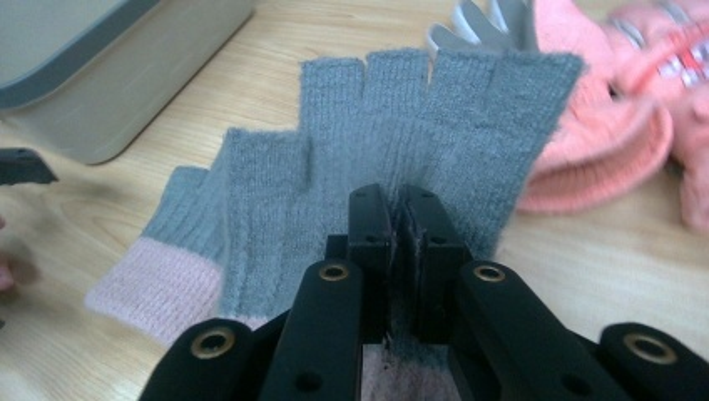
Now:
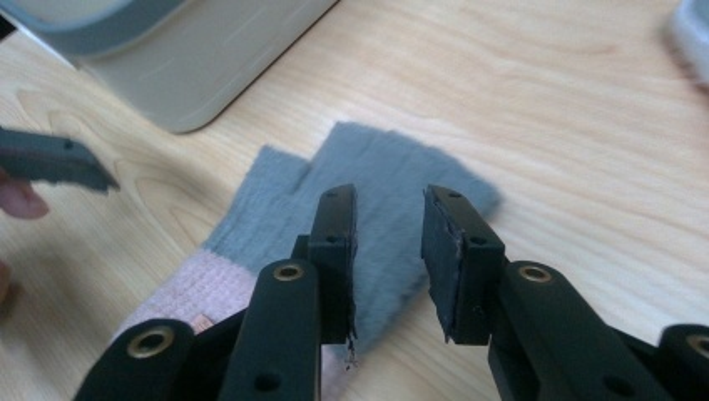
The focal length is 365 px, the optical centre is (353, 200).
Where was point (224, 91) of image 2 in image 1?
[129, 126]
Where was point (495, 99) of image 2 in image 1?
hidden
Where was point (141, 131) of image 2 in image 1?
[61, 168]
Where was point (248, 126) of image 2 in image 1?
[152, 150]
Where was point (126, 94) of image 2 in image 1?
[46, 136]
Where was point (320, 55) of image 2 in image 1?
[204, 93]
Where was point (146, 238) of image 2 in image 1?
[74, 243]
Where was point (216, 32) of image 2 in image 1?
[115, 83]
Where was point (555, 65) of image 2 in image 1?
hidden
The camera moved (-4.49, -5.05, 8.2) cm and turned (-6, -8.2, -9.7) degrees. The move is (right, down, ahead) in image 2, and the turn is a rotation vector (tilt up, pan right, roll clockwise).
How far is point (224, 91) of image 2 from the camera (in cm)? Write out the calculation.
Match in image 1: (129, 126)
Lens distortion: small
Without the rotation = (129, 126) rotated by (6, 8.2, 9.7) degrees = (207, 61)
Parallax in y = 61 − 91 = -30 px
Pixels from centre = 61 − 200 = -139 px
Depth = (focal length × move down − pixels from centre × move ahead) ÷ parallax = (365 × (-5.05) − (-139) × 8.2) ÷ (-30) = (-1843.25 − (-1139.8)) ÷ (-30) = -703.45 ÷ (-30) = 23.4 cm
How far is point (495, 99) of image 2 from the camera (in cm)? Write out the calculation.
Match in image 1: hidden, so can't triangulate
Depth by eye ≈ 21.1 cm
